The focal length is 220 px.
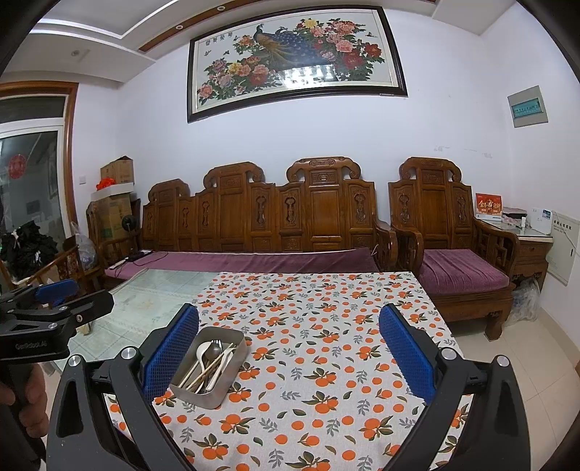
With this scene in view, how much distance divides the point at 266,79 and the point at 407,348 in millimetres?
1891

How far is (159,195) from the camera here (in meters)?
1.84

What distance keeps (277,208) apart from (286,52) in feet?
4.29

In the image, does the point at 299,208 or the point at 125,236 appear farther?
the point at 125,236

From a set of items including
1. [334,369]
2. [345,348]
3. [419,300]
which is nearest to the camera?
[334,369]

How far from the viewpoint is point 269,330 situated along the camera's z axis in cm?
58.1

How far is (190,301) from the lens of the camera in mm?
740

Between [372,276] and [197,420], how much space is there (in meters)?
0.76

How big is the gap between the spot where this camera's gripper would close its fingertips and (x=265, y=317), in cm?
54.8

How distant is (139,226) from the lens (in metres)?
1.93

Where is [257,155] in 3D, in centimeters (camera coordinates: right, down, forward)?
(-23.9, -67.4, 159.7)

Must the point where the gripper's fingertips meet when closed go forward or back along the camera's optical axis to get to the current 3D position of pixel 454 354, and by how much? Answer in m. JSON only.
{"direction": "back", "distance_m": 0.068}

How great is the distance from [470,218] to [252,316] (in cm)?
161.5

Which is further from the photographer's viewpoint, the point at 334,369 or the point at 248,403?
the point at 334,369

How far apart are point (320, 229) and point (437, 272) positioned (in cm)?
83.1

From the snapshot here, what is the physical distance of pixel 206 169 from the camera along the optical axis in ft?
5.62

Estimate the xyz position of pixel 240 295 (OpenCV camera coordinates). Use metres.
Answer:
(-0.176, 0.185, 0.791)

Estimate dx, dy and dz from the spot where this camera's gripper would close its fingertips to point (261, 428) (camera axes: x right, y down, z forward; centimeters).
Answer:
(-4.8, 28.5, 16.2)

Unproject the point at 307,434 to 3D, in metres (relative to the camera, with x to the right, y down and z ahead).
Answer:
(0.033, 0.321, 0.275)

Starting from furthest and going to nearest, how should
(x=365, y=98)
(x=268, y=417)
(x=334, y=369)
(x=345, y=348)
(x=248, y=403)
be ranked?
(x=365, y=98)
(x=345, y=348)
(x=334, y=369)
(x=248, y=403)
(x=268, y=417)

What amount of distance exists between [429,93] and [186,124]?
2054 mm

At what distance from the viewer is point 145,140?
1.77 m

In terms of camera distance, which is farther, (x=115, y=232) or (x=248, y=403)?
(x=115, y=232)

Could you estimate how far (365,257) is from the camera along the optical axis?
1.31m

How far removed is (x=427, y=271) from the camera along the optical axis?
963 mm

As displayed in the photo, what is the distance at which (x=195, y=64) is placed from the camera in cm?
143.6

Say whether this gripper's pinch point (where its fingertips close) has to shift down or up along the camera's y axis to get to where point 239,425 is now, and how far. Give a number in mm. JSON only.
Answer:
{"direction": "down", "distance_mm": 288}
